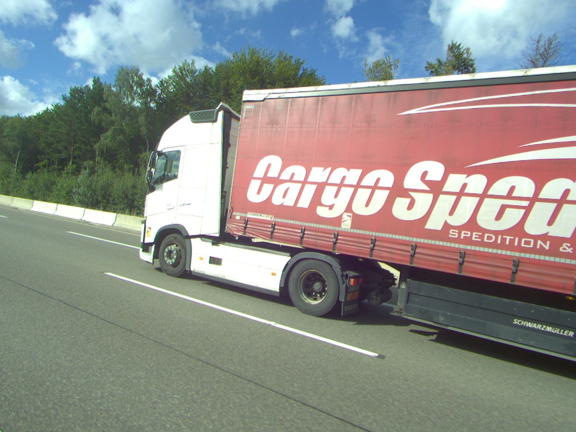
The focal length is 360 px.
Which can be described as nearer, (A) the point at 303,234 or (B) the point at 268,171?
(A) the point at 303,234

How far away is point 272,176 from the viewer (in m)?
7.02

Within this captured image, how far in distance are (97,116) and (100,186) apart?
13.9 metres

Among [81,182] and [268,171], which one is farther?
[81,182]

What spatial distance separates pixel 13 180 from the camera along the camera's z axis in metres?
64.4

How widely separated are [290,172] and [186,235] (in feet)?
9.68

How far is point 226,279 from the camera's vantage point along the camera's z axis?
7.37 metres

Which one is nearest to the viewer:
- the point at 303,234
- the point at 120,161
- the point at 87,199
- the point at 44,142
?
the point at 303,234

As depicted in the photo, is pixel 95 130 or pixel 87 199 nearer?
pixel 87 199

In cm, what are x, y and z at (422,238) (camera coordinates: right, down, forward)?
(206, 33, 554)

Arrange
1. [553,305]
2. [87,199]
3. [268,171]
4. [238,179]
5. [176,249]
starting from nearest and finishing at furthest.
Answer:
1. [553,305]
2. [268,171]
3. [238,179]
4. [176,249]
5. [87,199]

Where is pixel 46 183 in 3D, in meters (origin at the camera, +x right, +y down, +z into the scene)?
(-39.40, -5.10, 58.03)

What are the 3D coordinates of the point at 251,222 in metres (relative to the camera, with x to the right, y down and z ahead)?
(-0.81, 0.13, 7.83)

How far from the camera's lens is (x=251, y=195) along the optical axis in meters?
7.29

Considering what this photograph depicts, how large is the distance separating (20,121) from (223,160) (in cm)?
8611

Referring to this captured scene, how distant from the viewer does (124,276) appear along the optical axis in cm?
764

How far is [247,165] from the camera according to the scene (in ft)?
24.3

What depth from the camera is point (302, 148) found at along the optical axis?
674 cm

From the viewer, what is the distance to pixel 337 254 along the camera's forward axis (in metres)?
6.95

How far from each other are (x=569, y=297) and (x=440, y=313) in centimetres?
163

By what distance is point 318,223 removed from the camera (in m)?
6.42

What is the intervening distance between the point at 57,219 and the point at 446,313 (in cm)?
2382

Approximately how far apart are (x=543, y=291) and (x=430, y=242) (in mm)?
1571
